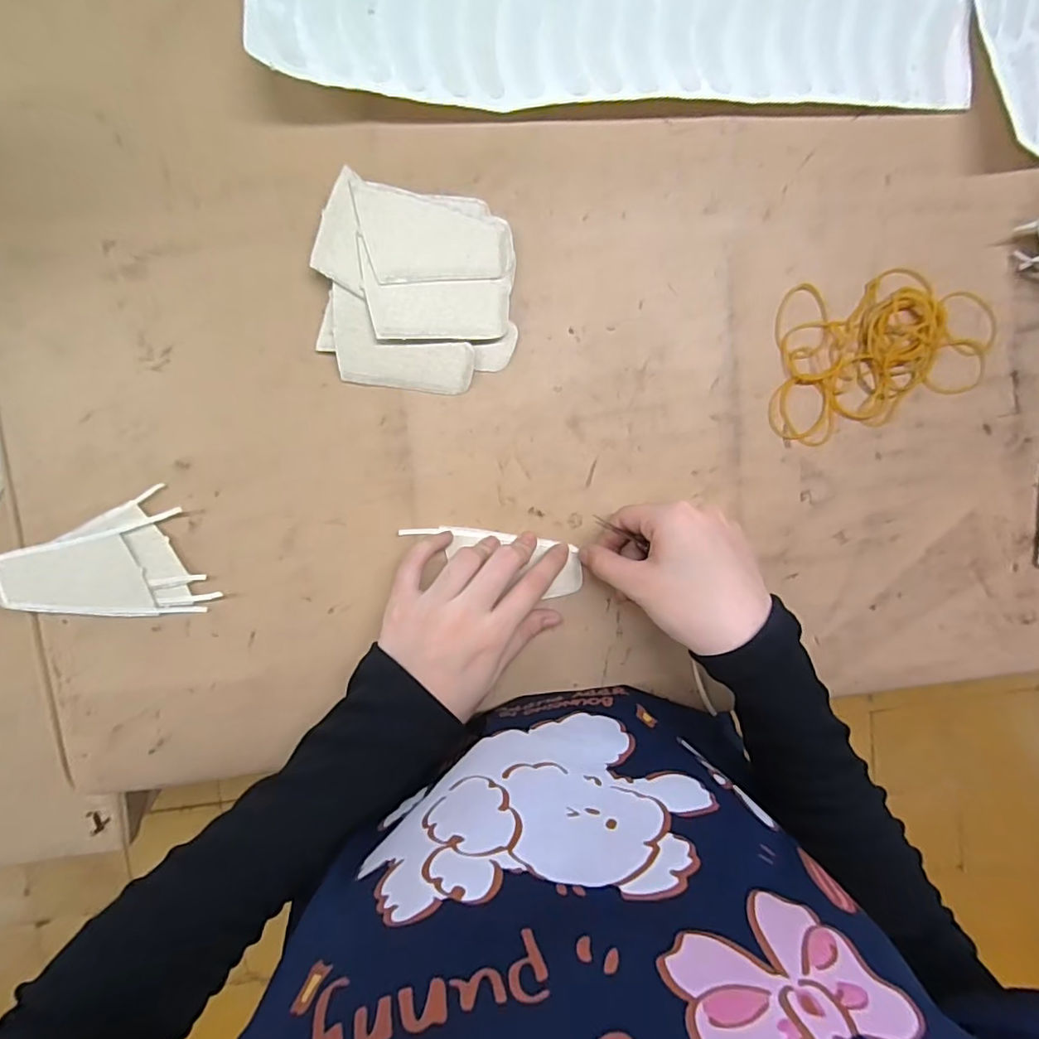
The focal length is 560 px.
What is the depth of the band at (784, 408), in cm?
37.6
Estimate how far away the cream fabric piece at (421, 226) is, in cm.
33.1
